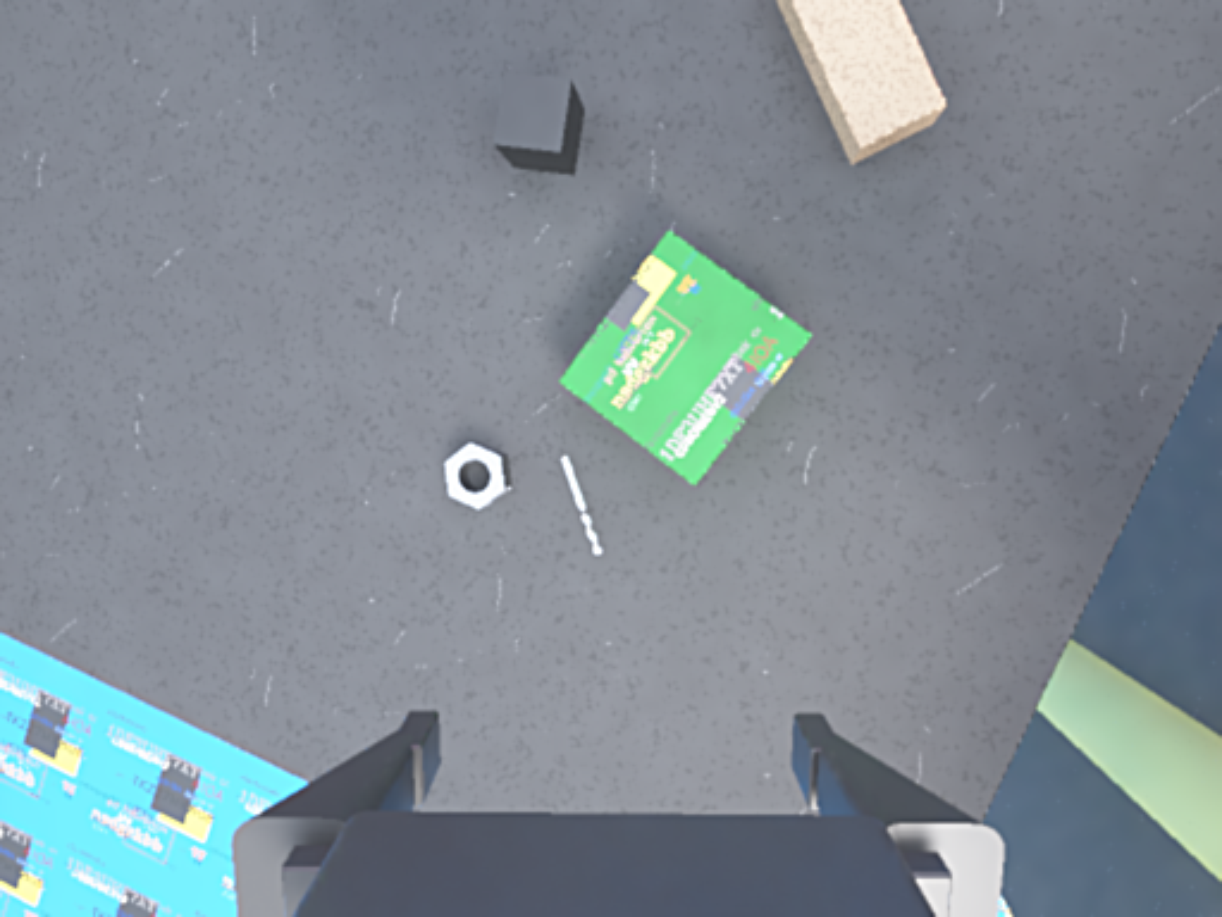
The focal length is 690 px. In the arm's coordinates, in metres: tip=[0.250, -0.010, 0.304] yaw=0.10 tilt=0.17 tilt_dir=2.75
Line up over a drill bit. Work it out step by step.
Drill bit: at (581, 502)
Spot straight below the gripper: (684, 524)
Gap right in the image ≈ -0.071 m
Gap up in the image ≈ 0.013 m
Image right, in the arm's axes = (cos(yaw), sin(yaw)) = (cos(0.10), sin(0.10)) = (0.995, 0.100)
Image up, in the arm's axes = (-sin(yaw), cos(yaw)) = (-0.100, 0.995)
Move = gap right × image right + gap up × image up = -0.071 × (0.995, 0.100) + 0.013 × (-0.100, 0.995) = (-0.072, 0.006) m
Goal = tip + move = (0.250, -0.010) + (-0.072, 0.006) = (0.178, -0.004) m
Distance to move = √((-0.072)² + 0.006²) = 0.072 m
Lined up before the move (within 0.02 m)? 0.072 ≥ 0.02, so no
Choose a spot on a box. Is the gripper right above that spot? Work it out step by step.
Box: at (683, 357)
Spot straight below the gripper: (684, 524)
Gap right in the image ≈ 0.001 m
Gap up in the image ≈ 0.108 m
Image right, in the arm's axes = (cos(yaw), sin(yaw)) = (cos(0.10), sin(0.10)) = (0.995, 0.100)
Image up, in the arm's axes = (-sin(yaw), cos(yaw)) = (-0.100, 0.995)
Move = gap right × image right + gap up × image up = 0.001 × (0.995, 0.100) + 0.108 × (-0.100, 0.995) = (-0.010, 0.108) m
Goal = tip + move = (0.250, -0.010) + (-0.010, 0.108) = (0.240, 0.098) m
Distance to move = √((-0.010)² + 0.108²) = 0.108 m
Lined up (within 0.02 m)? 0.108 ≥ 0.02, so no
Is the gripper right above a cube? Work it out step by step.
Cube: at (540, 122)
Spot straight below the gripper: (684, 524)
Gap right in the image ≈ -0.089 m
Gap up in the image ≈ 0.252 m
Image right, in the arm's axes = (cos(yaw), sin(yaw)) = (cos(0.10), sin(0.10)) = (0.995, 0.100)
Image up, in the arm's axes = (-sin(yaw), cos(yaw)) = (-0.100, 0.995)
Move = gap right × image right + gap up × image up = -0.089 × (0.995, 0.100) + 0.252 × (-0.100, 0.995) = (-0.114, 0.242) m
Goal = tip + move = (0.250, -0.010) + (-0.114, 0.242) = (0.136, 0.232) m
Distance to move = √((-0.114)² + 0.242²) = 0.268 m
Lined up (within 0.02 m)? 0.268 ≥ 0.02, so no
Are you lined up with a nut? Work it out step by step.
Nut: at (464, 483)
Spot straight below the gripper: (684, 524)
Gap right in the image ≈ -0.152 m
Gap up in the image ≈ 0.025 m
Image right, in the arm's axes = (cos(yaw), sin(yaw)) = (cos(0.10), sin(0.10)) = (0.995, 0.100)
Image up, in the arm's axes = (-sin(yaw), cos(yaw)) = (-0.100, 0.995)
Move = gap right × image right + gap up × image up = -0.152 × (0.995, 0.100) + 0.025 × (-0.100, 0.995) = (-0.154, 0.010) m
Goal = tip + move = (0.250, -0.010) + (-0.154, 0.010) = (0.096, 0.000) m
Distance to move = √((-0.154)² + 0.010²) = 0.154 m
Lined up (within 0.02 m)? 0.154 ≥ 0.02, so no
